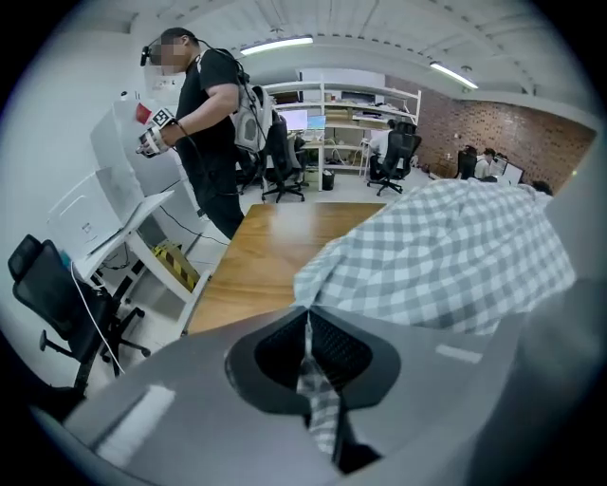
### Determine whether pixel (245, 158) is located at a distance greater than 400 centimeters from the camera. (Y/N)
N

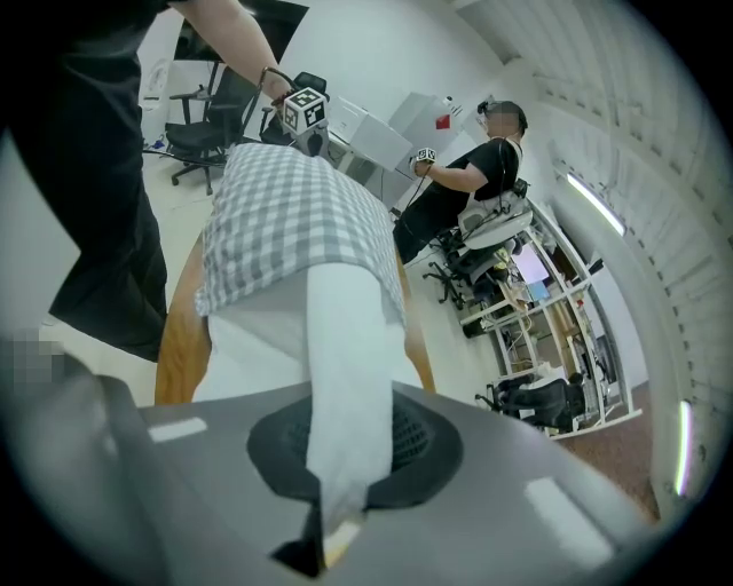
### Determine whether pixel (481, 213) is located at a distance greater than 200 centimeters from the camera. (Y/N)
N

